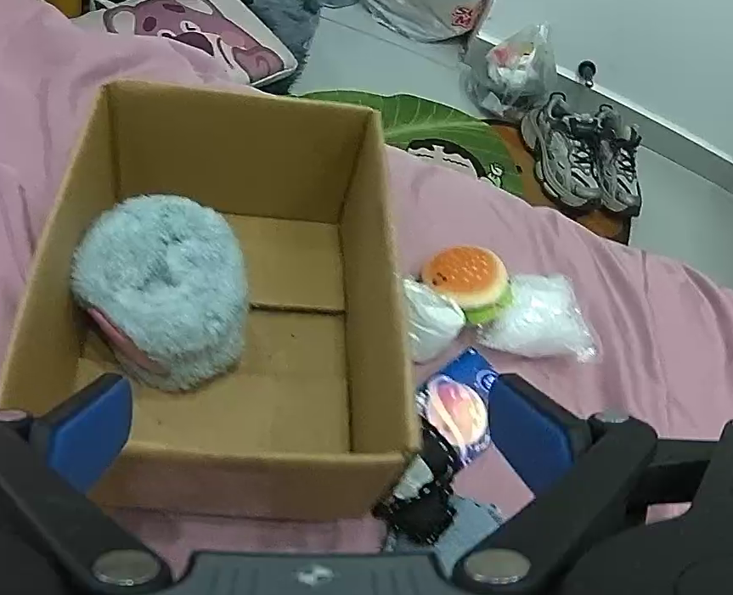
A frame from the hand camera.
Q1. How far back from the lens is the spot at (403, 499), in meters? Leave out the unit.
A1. 0.297

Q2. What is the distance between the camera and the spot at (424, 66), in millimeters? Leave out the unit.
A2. 1265

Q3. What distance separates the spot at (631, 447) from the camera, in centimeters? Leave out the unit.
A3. 9.1

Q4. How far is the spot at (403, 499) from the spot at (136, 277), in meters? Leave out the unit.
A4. 0.165

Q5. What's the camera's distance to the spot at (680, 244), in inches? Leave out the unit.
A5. 48.4

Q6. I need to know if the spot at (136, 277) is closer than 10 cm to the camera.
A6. No

